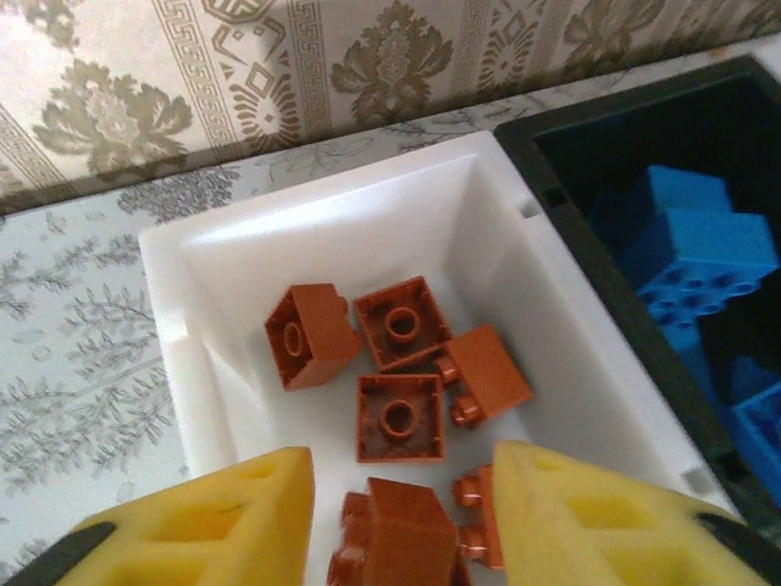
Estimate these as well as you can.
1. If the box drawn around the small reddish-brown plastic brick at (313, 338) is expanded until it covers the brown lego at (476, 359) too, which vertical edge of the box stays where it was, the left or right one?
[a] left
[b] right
[a]
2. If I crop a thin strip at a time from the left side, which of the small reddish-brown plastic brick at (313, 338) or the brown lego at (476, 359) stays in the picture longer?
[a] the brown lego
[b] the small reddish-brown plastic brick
[a]
